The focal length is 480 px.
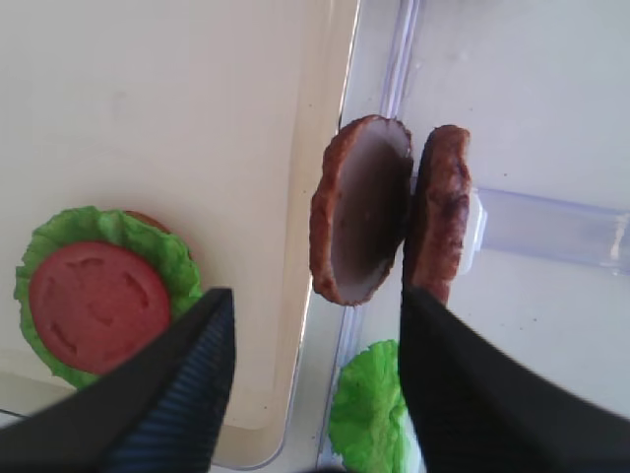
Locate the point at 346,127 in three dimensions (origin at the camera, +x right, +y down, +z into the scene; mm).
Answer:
(13, -40, 207)

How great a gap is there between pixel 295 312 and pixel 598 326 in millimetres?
174

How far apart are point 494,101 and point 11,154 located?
0.934 feet

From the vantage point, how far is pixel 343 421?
28.9 centimetres

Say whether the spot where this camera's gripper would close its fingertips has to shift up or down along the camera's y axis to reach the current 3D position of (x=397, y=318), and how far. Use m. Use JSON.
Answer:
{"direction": "down", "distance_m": 0.033}

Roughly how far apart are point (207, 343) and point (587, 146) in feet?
0.79

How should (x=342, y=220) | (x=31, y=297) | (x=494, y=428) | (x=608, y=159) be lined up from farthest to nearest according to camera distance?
(x=31, y=297) → (x=608, y=159) → (x=342, y=220) → (x=494, y=428)

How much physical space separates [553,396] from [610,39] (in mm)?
239

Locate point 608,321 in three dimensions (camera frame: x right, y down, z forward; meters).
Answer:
(0.165, 0.057, 0.274)

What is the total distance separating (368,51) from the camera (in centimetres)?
26.2

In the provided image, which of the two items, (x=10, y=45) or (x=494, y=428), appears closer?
(x=494, y=428)

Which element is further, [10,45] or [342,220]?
[10,45]

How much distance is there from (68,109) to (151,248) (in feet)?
0.32

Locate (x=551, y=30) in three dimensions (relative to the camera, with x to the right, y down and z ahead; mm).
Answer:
(120, -98, 249)

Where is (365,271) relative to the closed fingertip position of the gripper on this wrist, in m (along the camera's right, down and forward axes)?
(0.023, -0.001, 0.107)

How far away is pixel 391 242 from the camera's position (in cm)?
25.0

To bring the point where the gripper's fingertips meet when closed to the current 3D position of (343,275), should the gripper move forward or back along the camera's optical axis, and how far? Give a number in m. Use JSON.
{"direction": "forward", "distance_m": 0.088}

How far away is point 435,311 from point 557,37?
0.21 metres

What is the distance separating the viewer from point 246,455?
29.9 centimetres

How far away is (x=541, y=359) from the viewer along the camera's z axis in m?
0.28

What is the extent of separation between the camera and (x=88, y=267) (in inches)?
10.71

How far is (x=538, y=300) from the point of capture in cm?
27.6

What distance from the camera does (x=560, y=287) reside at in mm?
273

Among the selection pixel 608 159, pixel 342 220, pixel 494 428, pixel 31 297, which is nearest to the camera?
pixel 494 428

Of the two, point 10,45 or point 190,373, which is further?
point 10,45

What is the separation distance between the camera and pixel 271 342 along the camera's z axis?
0.30 metres

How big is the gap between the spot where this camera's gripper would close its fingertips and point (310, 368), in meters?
0.19
